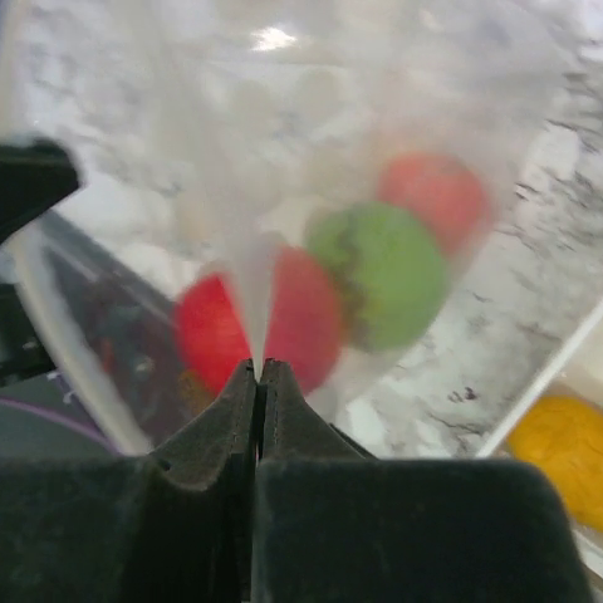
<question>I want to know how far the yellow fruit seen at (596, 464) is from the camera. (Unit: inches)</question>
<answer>10.8</answer>
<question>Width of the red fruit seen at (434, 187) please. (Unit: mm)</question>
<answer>46</answer>
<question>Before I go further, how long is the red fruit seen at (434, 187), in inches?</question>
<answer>2.9</answer>
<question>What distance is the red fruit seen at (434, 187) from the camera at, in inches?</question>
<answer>13.3</answer>
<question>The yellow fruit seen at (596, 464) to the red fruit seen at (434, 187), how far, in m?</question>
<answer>0.195</answer>
